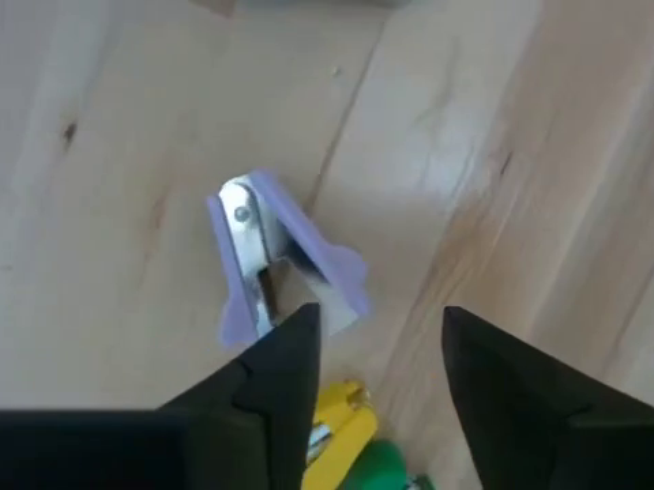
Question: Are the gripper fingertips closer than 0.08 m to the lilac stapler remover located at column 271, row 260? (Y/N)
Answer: Y

